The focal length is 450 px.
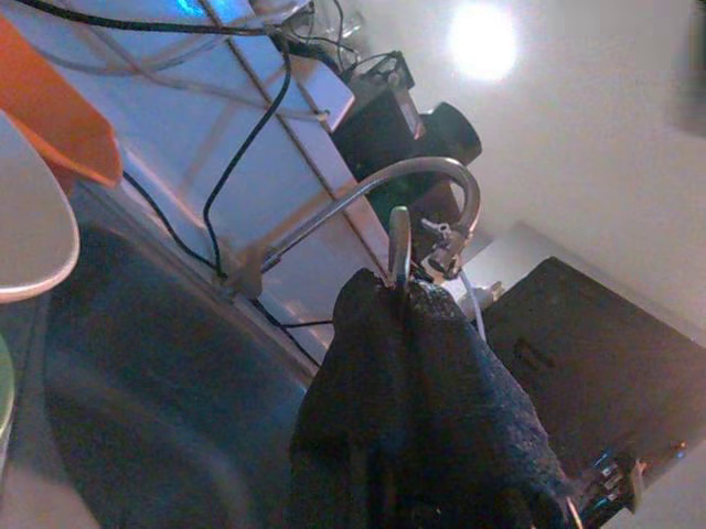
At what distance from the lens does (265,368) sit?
0.623 meters

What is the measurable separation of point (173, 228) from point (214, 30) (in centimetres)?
24.6

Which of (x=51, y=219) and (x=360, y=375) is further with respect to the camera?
(x=51, y=219)

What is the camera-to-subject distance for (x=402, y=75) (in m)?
0.795

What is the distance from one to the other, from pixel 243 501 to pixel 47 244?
545 millimetres

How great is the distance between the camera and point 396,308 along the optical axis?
81mm

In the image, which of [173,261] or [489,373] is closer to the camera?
[489,373]

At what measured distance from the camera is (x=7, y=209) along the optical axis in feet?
0.554

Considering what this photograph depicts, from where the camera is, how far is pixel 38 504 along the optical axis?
164 millimetres

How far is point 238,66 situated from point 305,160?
135 mm

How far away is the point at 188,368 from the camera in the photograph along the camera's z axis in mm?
560

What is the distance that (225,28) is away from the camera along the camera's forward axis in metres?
0.403

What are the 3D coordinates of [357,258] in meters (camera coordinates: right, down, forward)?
(0.004, -0.015, 0.695)

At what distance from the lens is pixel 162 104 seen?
46.8 centimetres

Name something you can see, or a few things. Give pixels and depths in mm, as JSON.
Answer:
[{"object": "curved tap", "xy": [386, 175], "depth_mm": 572}]

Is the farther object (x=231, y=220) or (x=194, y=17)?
(x=231, y=220)

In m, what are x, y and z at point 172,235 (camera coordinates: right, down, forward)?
(-0.224, -0.040, 0.541)

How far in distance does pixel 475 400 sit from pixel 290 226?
1.850 feet
